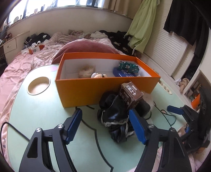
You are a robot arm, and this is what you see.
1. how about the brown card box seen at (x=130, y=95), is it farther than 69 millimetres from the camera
yes
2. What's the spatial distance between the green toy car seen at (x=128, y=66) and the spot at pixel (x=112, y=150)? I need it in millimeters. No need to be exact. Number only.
227
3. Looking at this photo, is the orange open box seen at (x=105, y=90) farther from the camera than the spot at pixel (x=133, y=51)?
no
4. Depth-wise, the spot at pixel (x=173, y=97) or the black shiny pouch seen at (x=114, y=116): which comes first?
black shiny pouch seen at (x=114, y=116)
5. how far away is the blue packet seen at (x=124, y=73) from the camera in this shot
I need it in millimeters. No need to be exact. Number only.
240
